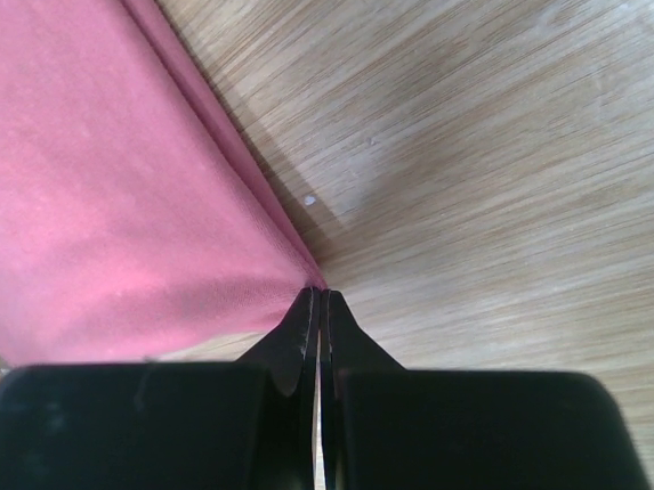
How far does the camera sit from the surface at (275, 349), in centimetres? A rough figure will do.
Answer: 9 centimetres
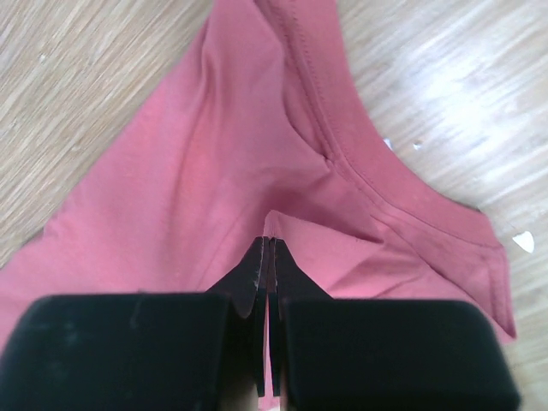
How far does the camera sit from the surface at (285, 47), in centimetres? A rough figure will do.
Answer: 18 centimetres
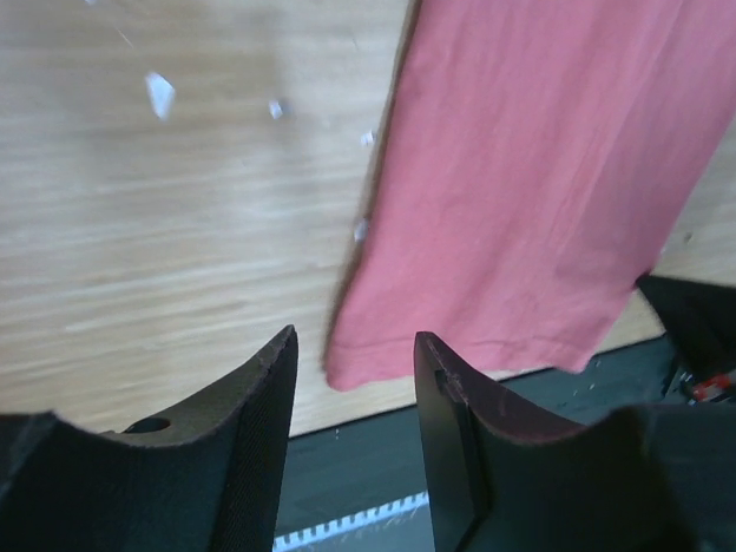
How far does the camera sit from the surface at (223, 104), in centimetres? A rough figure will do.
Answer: 20 centimetres
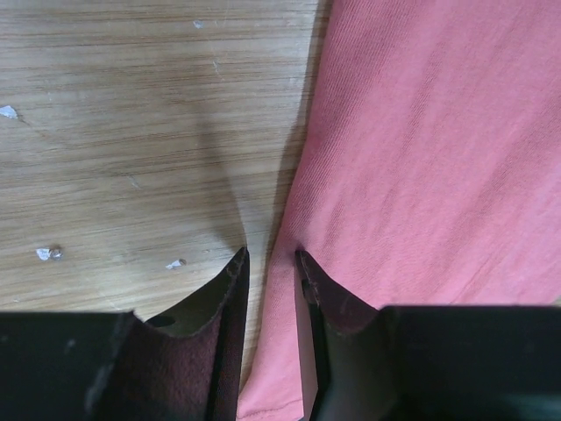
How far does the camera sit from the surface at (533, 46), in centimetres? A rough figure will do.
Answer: 12 centimetres
